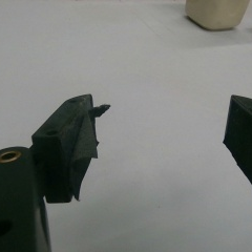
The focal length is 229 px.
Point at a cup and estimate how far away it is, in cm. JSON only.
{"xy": [215, 14], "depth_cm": 34.8}
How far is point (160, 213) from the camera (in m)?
0.142
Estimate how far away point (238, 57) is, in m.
0.320
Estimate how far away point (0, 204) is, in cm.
5.5
